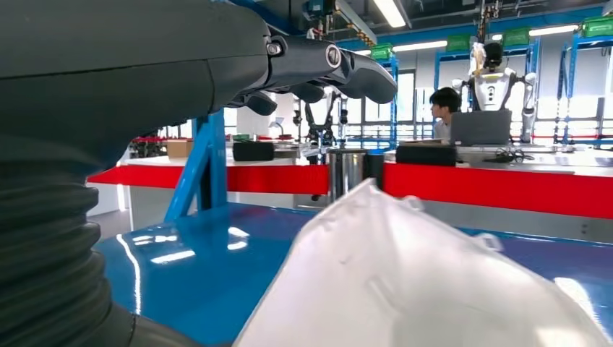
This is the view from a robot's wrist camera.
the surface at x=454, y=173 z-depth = 0.43 m.
